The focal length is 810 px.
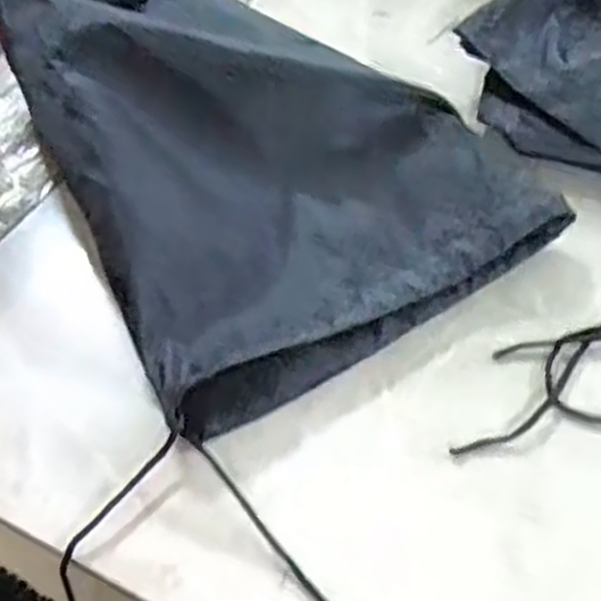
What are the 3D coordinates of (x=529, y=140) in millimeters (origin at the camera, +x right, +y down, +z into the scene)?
(152, -106, 545)

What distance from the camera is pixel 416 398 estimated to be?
43.7 centimetres

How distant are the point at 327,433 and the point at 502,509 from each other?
97 mm

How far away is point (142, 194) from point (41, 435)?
15.4 centimetres

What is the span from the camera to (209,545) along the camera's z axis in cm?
38.7

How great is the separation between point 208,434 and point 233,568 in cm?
7.5

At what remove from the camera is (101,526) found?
1.286ft

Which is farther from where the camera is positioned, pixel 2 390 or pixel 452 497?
pixel 2 390

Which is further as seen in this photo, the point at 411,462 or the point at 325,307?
the point at 325,307

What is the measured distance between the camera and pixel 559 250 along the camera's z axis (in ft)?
1.650

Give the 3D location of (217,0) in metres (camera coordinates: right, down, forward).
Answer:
(-0.064, -0.230, 0.638)

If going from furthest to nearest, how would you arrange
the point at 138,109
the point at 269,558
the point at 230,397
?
the point at 138,109, the point at 230,397, the point at 269,558

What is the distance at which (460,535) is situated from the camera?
1.275ft

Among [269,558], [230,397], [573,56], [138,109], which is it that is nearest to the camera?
[269,558]

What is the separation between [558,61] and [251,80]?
21.2 cm

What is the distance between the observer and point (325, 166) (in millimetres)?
500

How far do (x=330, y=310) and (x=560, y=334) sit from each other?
13.3cm

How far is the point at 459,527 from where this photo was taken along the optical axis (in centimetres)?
39.1

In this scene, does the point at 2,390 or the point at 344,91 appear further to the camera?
the point at 344,91

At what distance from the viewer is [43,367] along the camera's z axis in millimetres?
457

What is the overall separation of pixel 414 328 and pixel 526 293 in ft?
0.241

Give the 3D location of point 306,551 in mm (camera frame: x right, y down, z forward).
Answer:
(3, 122, 385)

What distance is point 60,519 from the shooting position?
0.398 m
